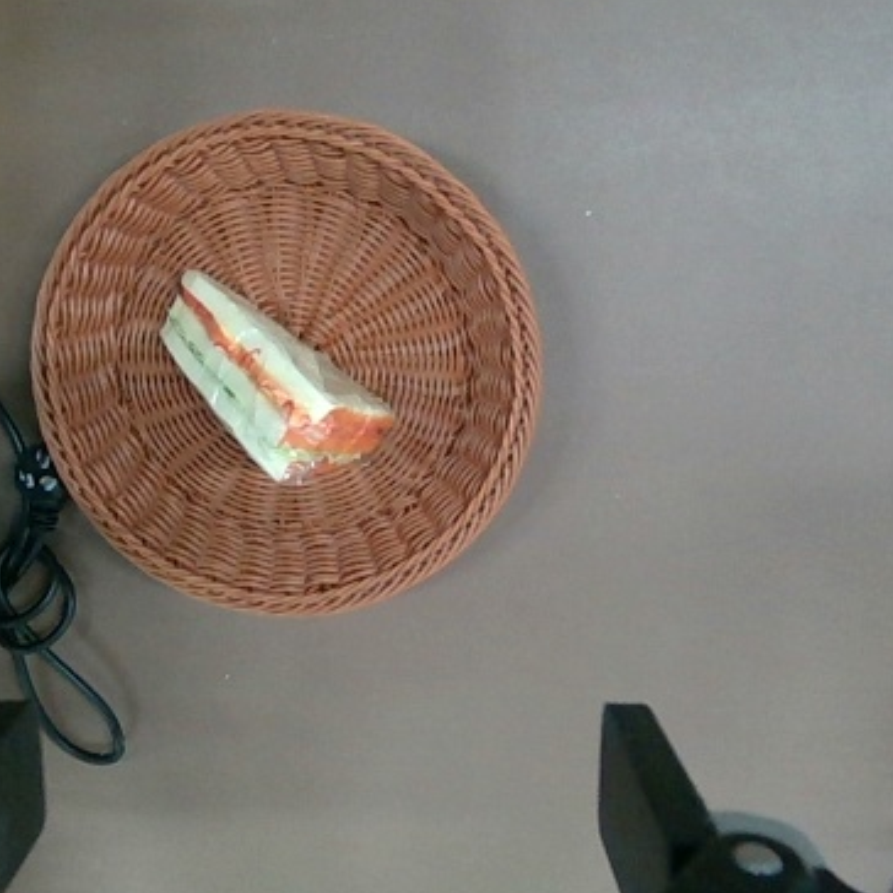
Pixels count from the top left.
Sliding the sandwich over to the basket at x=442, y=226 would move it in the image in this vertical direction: up.
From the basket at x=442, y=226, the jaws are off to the left as seen in the photo.
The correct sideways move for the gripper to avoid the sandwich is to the right.
